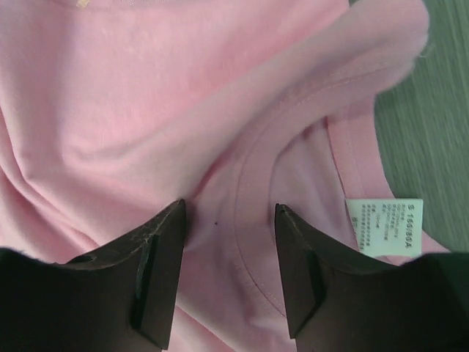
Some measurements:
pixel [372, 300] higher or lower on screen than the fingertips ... lower
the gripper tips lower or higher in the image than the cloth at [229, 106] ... lower
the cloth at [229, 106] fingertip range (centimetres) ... 5
